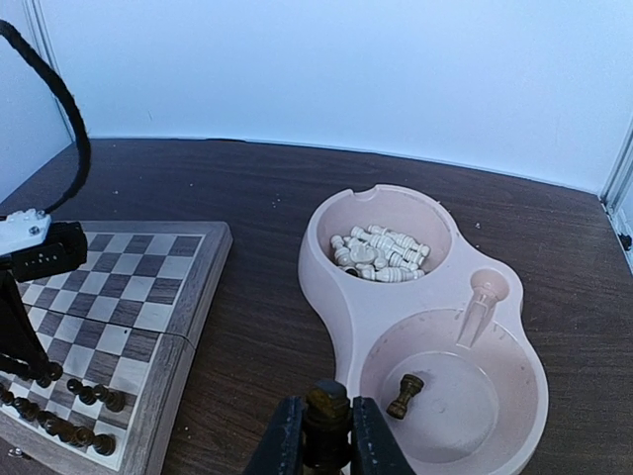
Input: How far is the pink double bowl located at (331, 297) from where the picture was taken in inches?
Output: It's roughly 10.3 inches from the lens.
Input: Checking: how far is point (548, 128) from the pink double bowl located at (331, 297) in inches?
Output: It's about 16.3 inches.
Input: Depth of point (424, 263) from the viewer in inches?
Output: 12.4 inches.
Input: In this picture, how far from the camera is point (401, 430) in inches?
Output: Estimated at 8.0 inches.
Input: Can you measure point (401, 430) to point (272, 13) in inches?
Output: Just about 20.8 inches.
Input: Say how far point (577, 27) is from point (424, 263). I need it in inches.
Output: Straight line: 15.3 inches.
